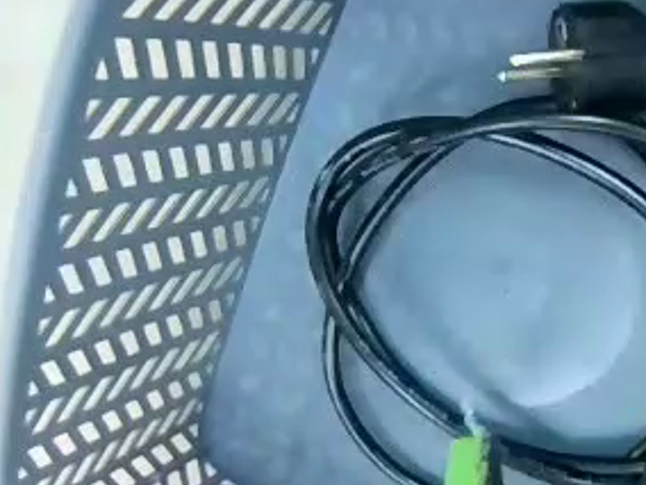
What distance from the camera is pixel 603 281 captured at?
270mm

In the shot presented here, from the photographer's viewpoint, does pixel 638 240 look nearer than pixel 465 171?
Yes

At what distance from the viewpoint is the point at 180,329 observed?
1.042 ft

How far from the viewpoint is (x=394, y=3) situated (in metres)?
0.288

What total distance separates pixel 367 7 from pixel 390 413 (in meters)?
0.156

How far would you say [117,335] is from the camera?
0.937 feet

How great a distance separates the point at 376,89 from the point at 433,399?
0.383 ft

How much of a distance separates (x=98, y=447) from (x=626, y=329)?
0.661 ft

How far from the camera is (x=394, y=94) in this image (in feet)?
0.968

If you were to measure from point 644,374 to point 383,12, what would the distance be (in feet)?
0.522

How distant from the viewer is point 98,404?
29.5 centimetres

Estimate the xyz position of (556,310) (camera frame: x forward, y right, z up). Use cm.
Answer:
(28.1, 8.1, -2.4)

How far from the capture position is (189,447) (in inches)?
14.32

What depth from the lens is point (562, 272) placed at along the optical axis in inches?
10.91

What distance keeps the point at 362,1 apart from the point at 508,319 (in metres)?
0.128

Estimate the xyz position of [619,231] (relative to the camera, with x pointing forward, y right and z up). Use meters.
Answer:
(0.265, 0.099, 0.004)

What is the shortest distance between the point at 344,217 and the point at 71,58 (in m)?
0.131

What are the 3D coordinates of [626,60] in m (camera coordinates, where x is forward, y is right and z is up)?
(0.221, 0.085, 0.053)

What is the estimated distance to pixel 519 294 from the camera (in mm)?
287
